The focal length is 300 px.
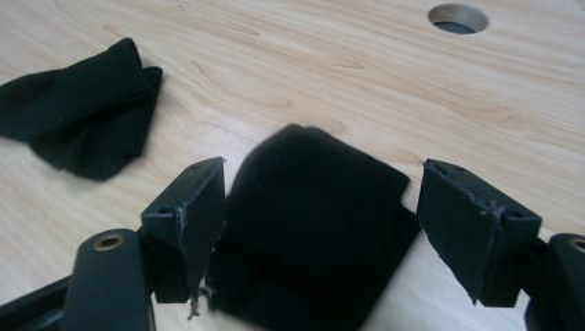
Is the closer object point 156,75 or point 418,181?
point 418,181

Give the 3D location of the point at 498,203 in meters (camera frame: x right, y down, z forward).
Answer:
(0.048, 0.009, 0.070)

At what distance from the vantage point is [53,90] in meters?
0.20

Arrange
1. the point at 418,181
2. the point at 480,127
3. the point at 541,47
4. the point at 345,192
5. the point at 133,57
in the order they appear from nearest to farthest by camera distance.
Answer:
the point at 345,192 < the point at 418,181 < the point at 480,127 < the point at 133,57 < the point at 541,47

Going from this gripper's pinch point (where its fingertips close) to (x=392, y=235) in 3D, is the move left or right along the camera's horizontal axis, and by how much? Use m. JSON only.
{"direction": "right", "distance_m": 0.037}

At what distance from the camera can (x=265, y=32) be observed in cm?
26.3

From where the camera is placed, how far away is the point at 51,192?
0.582 feet

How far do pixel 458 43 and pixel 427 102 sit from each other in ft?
0.26

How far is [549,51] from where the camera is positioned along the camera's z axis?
22.8cm

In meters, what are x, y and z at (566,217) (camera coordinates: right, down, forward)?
(0.141, 0.027, 0.153)

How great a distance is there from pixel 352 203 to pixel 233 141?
93 mm

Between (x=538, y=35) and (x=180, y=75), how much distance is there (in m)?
0.29

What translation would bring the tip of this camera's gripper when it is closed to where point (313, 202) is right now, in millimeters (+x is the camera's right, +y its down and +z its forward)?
(1, 10, 23)

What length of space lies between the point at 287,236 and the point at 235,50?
182 mm

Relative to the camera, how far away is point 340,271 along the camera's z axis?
12.2 cm

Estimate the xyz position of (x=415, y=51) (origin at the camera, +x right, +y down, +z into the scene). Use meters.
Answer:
(0.098, -0.090, 0.237)

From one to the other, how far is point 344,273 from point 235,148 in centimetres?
10.4

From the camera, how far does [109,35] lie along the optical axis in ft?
0.90

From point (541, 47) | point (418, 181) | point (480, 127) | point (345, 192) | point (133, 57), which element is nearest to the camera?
point (345, 192)

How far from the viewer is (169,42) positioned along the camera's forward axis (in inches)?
10.33

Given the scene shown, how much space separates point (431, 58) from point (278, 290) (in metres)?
0.20

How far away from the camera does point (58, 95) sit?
0.20m

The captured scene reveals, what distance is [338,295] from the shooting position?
0.402 feet

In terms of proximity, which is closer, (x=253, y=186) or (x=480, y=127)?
(x=253, y=186)

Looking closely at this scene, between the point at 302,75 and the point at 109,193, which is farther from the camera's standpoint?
the point at 302,75

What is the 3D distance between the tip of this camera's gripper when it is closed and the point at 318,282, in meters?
0.04

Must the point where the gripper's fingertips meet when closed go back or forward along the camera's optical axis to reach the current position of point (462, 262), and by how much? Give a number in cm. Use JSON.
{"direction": "back", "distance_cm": 3.4}
